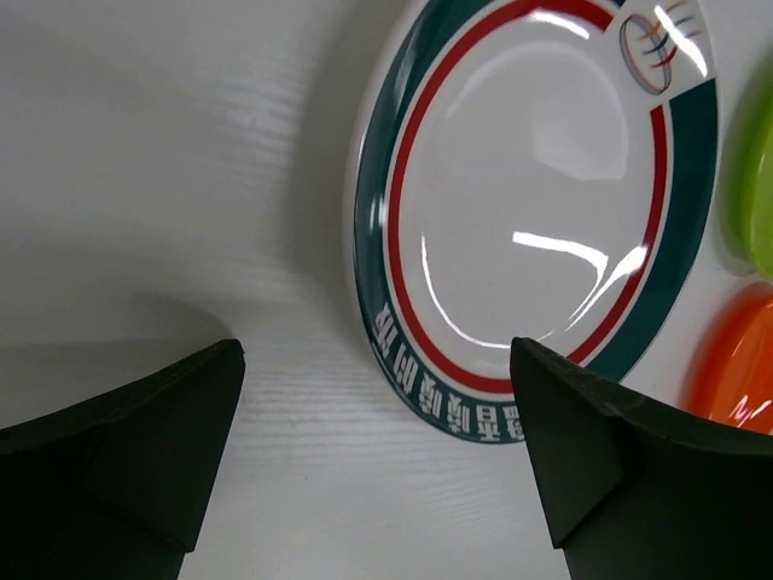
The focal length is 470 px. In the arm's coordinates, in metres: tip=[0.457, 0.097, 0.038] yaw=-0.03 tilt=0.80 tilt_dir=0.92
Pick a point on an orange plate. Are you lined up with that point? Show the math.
Orange plate: pixel (731, 381)
Going straight down, the gripper lands at: (371, 348)
Offset right in the image: about 0.297 m
Offset up in the image: about -0.091 m
Image right, in the arm's axes = (cos(yaw), sin(yaw)) = (cos(-0.03), sin(-0.03)) = (1.000, -0.030)
Image up, in the arm's axes = (-sin(yaw), cos(yaw)) = (0.030, 1.000)
Move = offset right * image right + offset up * image up = 0.297 * (1.000, -0.030) + (-0.091) * (0.030, 1.000) = (0.294, -0.100) m
Target = tip + move = (0.457, 0.097) + (0.294, -0.100) = (0.751, -0.003) m
Distance to move = sqrt(0.294^2 + (-0.100)^2) = 0.311 m
Lined up (within 0.02 m)? 0.311 >= 0.02, so no
